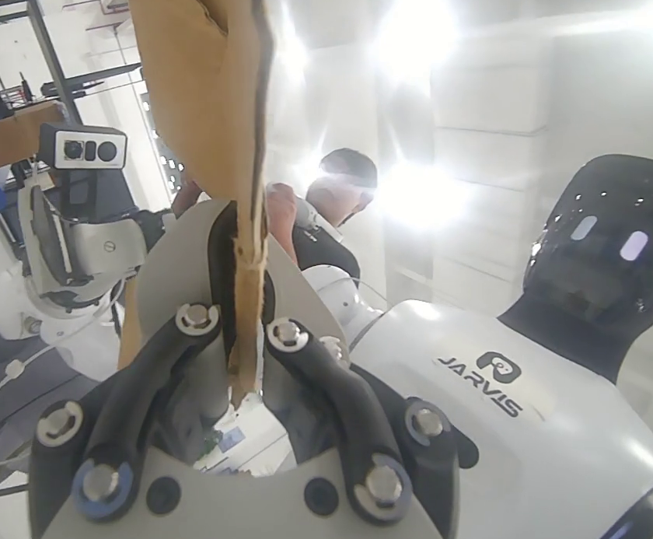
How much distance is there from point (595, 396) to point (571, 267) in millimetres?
165

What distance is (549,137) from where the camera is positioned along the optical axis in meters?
4.094

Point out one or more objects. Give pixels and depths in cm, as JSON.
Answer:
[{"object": "carton", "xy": [189, 22], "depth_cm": 9.7}]

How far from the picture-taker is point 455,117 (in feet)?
15.113

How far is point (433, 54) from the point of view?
4.458 meters

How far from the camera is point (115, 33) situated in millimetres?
5486

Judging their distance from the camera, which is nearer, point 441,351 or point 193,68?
point 193,68

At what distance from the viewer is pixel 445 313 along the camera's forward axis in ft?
1.501

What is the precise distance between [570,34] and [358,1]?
265.3 cm

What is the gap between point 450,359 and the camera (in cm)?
38.2

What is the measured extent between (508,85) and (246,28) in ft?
15.849

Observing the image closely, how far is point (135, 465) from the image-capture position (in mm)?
60

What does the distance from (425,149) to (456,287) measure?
1.840 metres

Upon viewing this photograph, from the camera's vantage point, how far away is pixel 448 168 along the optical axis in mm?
4900

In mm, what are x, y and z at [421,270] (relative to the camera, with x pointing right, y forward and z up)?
(1311, 5616, -1)

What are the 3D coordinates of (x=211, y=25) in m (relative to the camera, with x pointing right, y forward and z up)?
(-0.032, 0.096, 0.070)

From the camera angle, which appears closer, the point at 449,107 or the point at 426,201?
the point at 449,107

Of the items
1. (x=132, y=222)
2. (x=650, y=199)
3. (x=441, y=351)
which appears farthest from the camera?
(x=650, y=199)
